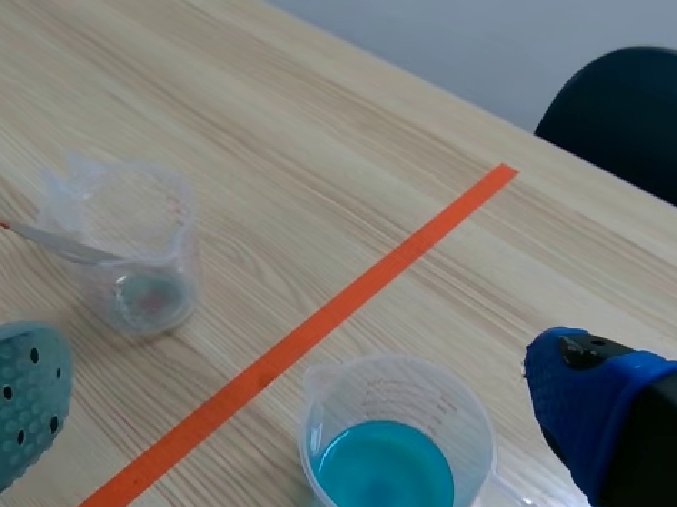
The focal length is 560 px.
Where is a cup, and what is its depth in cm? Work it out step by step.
Location: (129, 209)
Edge pixels: (116, 163), (116, 329)
Size in pixels = 329 − 163 = 166 px
True size ≈ 11.0 cm
Distance from the camera = focal length × true size ÷ size in pixels = 560 × 11.0 ÷ 166 = 37.1 cm
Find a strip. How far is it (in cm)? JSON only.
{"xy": [109, 500], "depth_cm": 32.4}
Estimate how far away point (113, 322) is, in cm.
38.0
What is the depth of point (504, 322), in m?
0.42
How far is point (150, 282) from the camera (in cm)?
33.9
